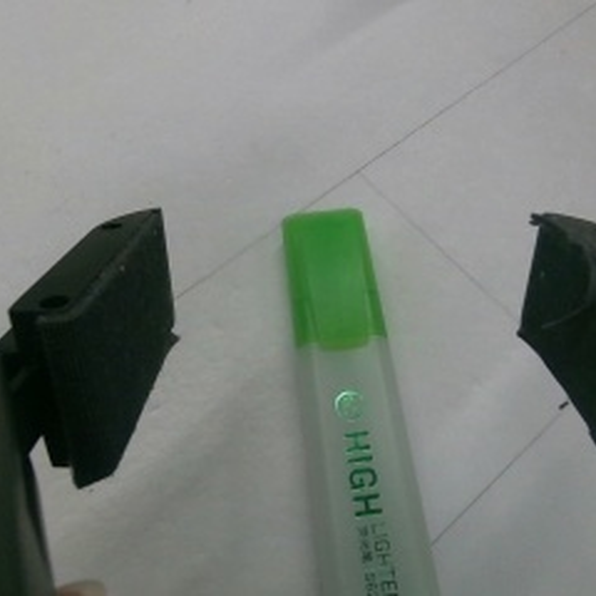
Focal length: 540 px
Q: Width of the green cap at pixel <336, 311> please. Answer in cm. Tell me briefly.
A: Around 2.3 cm, I'd say.
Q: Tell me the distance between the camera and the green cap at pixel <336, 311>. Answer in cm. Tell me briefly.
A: About 14.4 cm from the camera.
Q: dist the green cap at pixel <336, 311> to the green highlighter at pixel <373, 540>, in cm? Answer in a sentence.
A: My estimate is 5.6 cm.
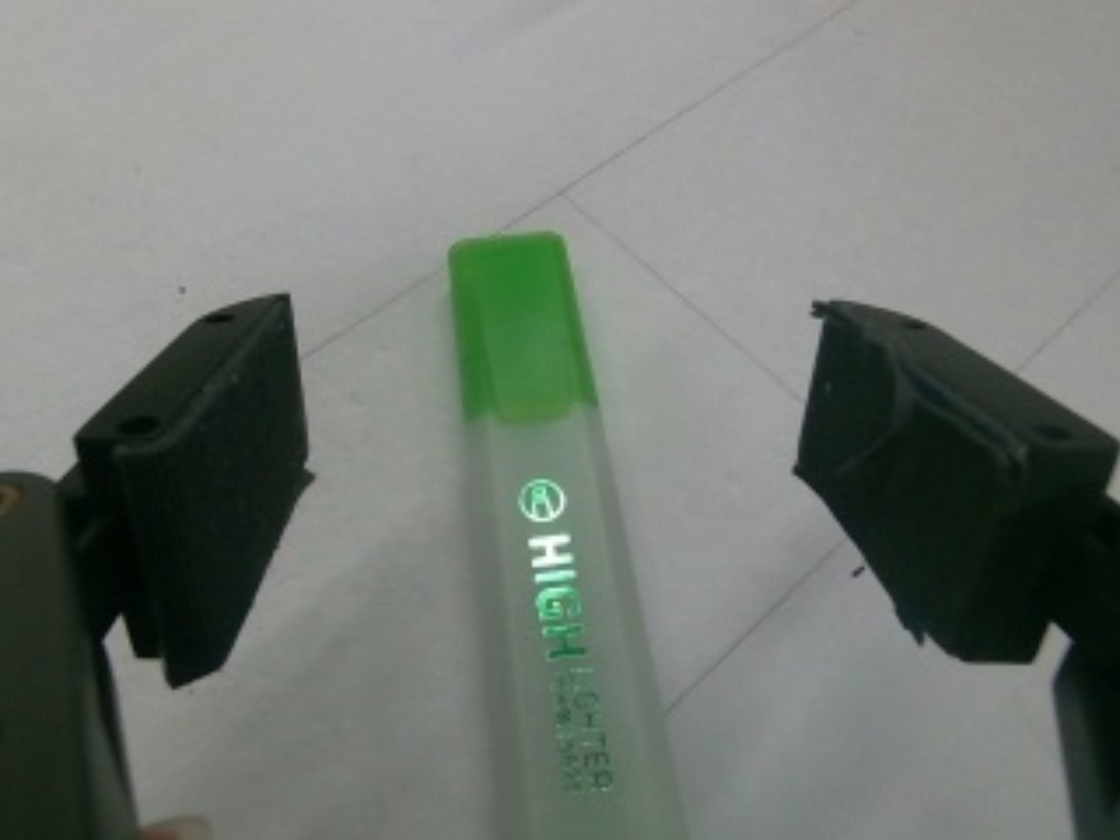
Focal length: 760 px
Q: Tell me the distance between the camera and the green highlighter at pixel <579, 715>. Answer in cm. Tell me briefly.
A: About 11.0 cm from the camera.
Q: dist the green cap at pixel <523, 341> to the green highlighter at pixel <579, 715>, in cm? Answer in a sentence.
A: My estimate is 6.6 cm.
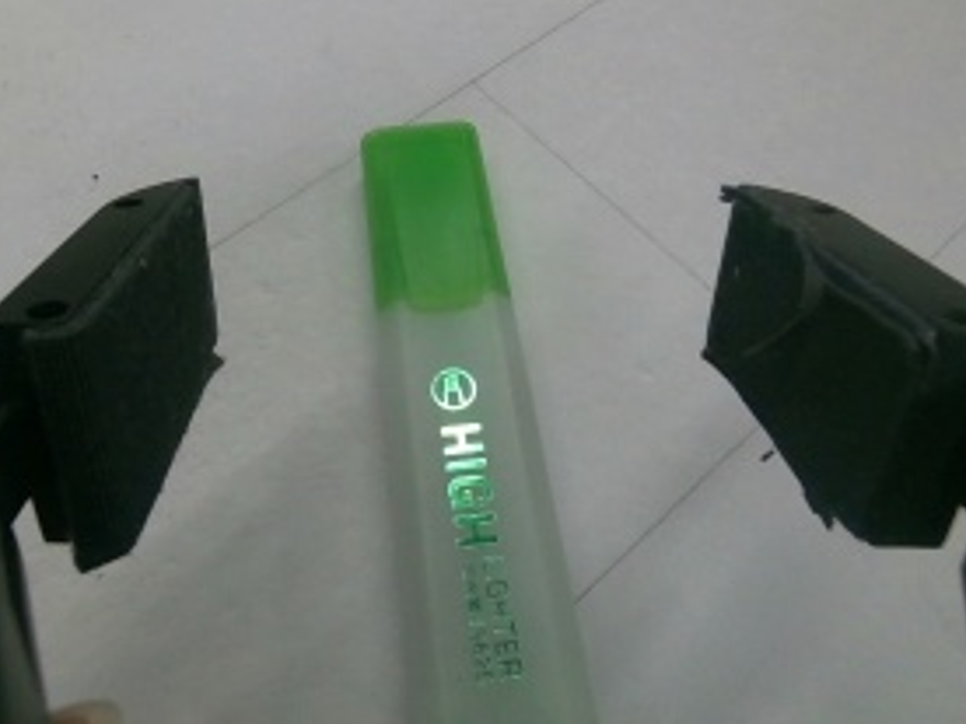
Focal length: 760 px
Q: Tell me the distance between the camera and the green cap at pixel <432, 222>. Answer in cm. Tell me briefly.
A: About 14.2 cm from the camera.
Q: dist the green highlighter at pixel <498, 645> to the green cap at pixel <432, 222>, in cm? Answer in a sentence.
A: My estimate is 7.3 cm.
